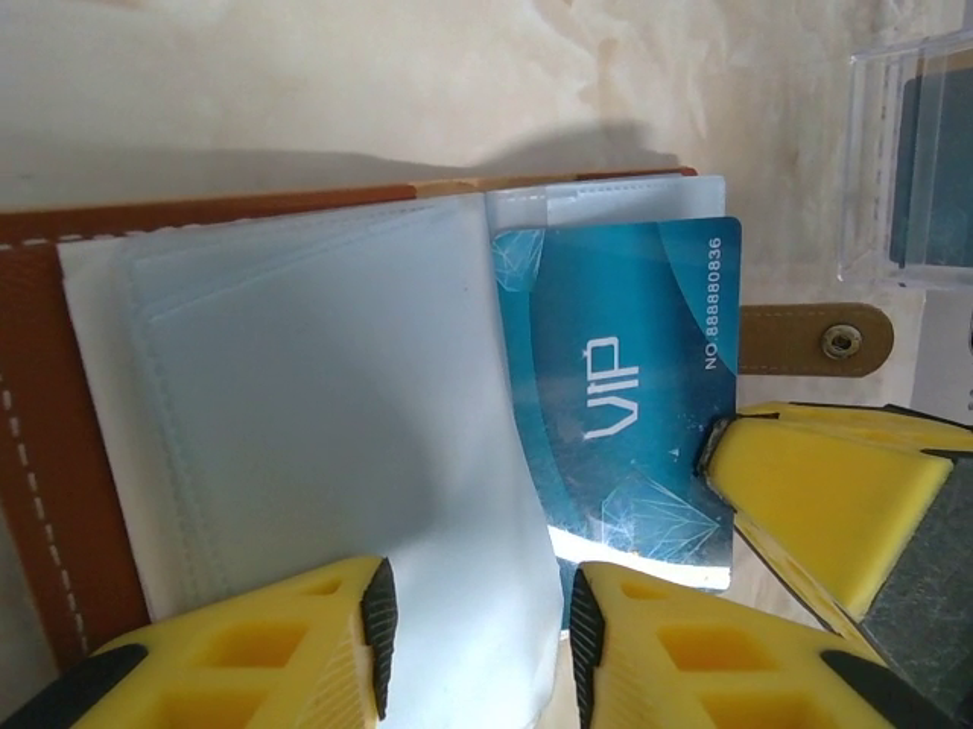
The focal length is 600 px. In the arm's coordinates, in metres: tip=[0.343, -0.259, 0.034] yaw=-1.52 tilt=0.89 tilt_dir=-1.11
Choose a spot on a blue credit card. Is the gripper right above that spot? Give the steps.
Blue credit card: pixel (624, 378)
Going straight down, the gripper lands at: (437, 567)
Gap right in the image: about 0.043 m
Gap up in the image: about 0.029 m
Image right, in the arm's axes = (cos(yaw), sin(yaw)) = (cos(-1.52), sin(-1.52)) = (0.051, -0.999)
Image up, in the arm's axes = (-sin(yaw), cos(yaw)) = (0.999, 0.051)
Move = gap right * image right + gap up * image up = 0.043 * (0.051, -0.999) + 0.029 * (0.999, 0.051) = (0.031, -0.041) m
New position = tip + move = (0.343, -0.259) + (0.031, -0.041) = (0.374, -0.300) m
Length of the move = sqrt(0.031^2 + (-0.041)^2) = 0.051 m
Lined up (within 0.02 m)? 0.051 >= 0.02, so no
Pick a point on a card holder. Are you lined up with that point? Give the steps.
Card holder: pixel (28, 456)
Going straight down, the gripper lands at: (437, 567)
Gap right in the image: about -0.053 m
Gap up in the image: about 0.030 m
Image right, in the arm's axes = (cos(yaw), sin(yaw)) = (cos(-1.52), sin(-1.52)) = (0.051, -0.999)
Image up, in the arm's axes = (-sin(yaw), cos(yaw)) = (0.999, 0.051)
Move = gap right * image right + gap up * image up = -0.053 * (0.051, -0.999) + 0.030 * (0.999, 0.051) = (0.027, 0.054) m
New position = tip + move = (0.343, -0.259) + (0.027, 0.054) = (0.370, -0.205) m
Length of the move = sqrt(0.027^2 + 0.054^2) = 0.060 m
Lined up (within 0.02 m)? 0.060 >= 0.02, so no
